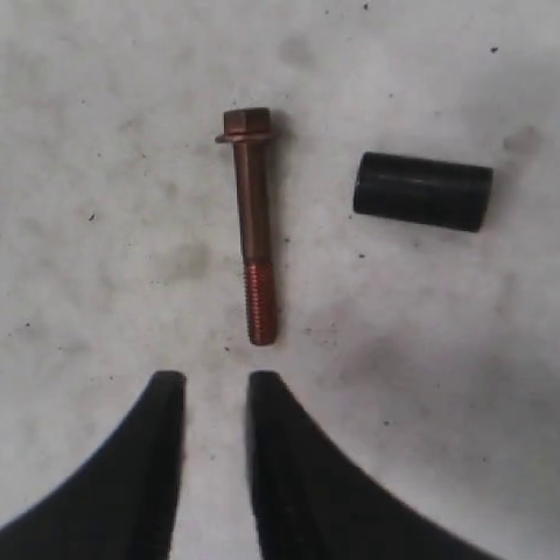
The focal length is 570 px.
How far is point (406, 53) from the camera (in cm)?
16.3
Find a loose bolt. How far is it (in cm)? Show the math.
Location: (252, 233)
Endpoints: (243, 109), (251, 342)
Span in pixels = √((251 − 243)² + (342 − 109)²) = 233 px
True span ≈ 7.2 cm
Distance = focal length × true span / span in pixels = 570 × 7.2 / 233 = 17.6 cm
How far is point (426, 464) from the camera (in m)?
0.17
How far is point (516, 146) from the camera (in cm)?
15.6
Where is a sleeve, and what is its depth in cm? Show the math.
Location: (424, 193)
Endpoints: (418, 223), (427, 159)
Span in pixels = √((427 − 418)² + (223 − 159)²) = 65 px
True span ≈ 1.7 cm
Distance = focal length × true span / span in pixels = 570 × 1.7 / 65 = 14.9 cm
